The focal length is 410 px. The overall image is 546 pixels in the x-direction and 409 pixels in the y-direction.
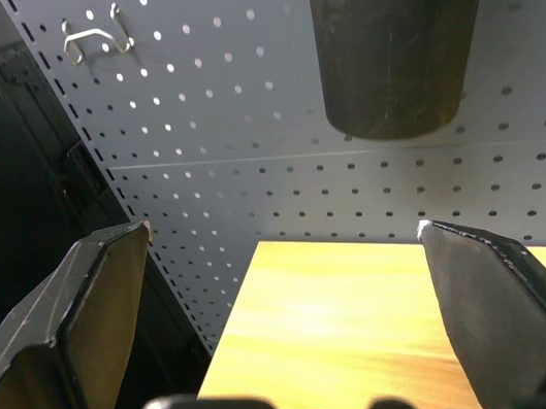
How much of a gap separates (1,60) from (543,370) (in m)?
0.503

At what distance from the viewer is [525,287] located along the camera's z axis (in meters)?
0.070

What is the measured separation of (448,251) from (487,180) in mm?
242

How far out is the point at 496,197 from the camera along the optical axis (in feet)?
1.018

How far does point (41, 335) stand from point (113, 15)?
30.1 centimetres

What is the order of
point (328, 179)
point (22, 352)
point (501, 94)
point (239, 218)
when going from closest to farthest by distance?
1. point (22, 352)
2. point (501, 94)
3. point (328, 179)
4. point (239, 218)

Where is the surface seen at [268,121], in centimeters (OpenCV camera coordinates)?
(-0.4, -6.7, 32.5)

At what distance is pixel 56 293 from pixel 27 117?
1.489 feet

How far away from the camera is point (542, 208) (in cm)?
30.5

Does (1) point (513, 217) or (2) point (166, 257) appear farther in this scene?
(2) point (166, 257)

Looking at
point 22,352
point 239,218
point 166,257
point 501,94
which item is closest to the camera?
point 22,352

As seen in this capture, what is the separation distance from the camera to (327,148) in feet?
1.075

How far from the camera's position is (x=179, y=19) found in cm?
28.5

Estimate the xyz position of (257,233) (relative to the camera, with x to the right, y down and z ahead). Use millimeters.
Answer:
(-17, 30, 427)

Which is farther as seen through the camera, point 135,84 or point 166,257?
point 166,257

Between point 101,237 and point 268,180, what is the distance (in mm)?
293

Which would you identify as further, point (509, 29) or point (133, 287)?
point (509, 29)

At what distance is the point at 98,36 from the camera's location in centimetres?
31.4

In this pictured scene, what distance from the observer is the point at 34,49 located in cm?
34.3

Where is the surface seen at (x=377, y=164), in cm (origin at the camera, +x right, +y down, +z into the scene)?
(8.1, -3.2, 32.3)

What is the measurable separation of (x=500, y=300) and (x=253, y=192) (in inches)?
12.58

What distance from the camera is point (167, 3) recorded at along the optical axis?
28.0 centimetres

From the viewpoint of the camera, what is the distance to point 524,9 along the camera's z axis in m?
0.222
